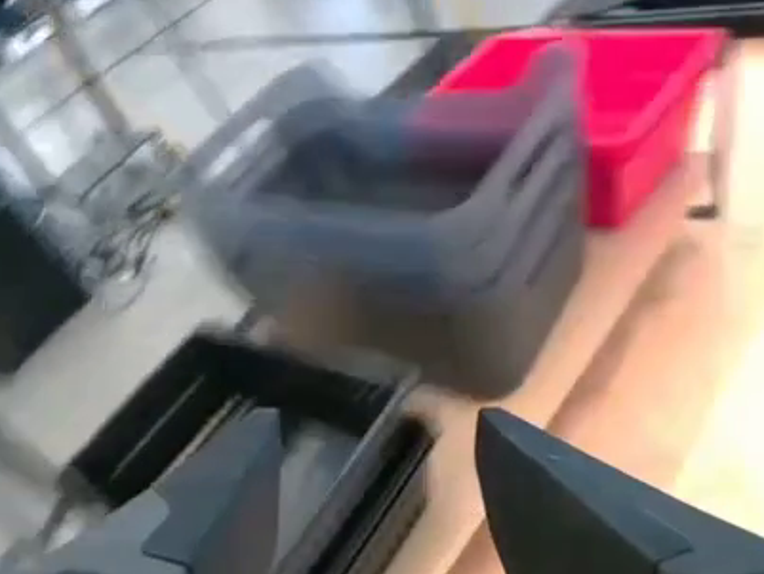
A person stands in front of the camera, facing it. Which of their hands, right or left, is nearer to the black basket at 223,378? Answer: right
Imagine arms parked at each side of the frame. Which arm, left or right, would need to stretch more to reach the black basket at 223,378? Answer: right
